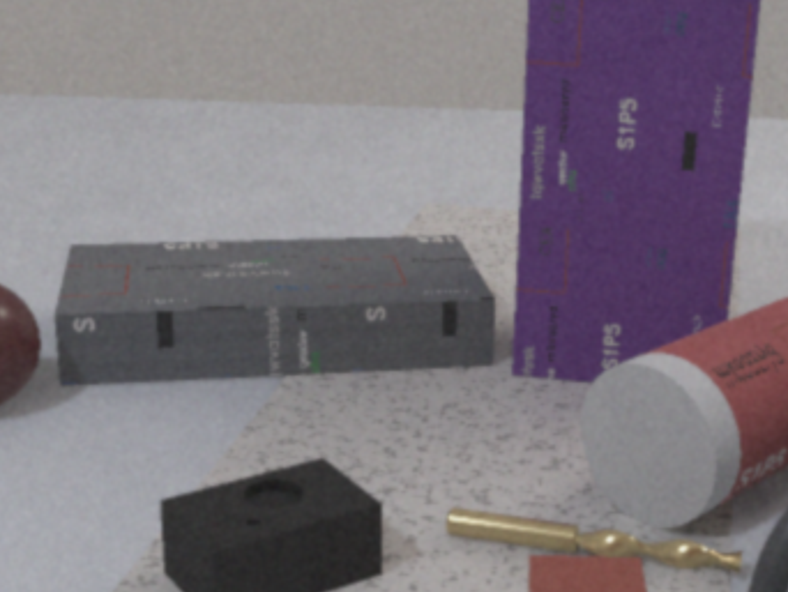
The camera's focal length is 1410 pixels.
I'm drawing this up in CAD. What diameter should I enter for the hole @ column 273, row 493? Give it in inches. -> Around 0.8 inches
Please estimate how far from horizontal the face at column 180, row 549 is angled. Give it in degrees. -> Around 90°
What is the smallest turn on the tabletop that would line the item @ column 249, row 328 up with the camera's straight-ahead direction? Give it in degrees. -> Around 82°
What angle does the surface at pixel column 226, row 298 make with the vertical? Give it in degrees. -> Around 88°
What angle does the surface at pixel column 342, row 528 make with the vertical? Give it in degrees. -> Around 1°
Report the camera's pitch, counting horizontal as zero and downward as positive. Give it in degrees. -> Around 20°
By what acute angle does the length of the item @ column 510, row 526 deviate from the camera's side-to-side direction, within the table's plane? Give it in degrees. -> Around 17°
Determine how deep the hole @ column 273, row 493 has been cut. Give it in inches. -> Around 0.2 inches
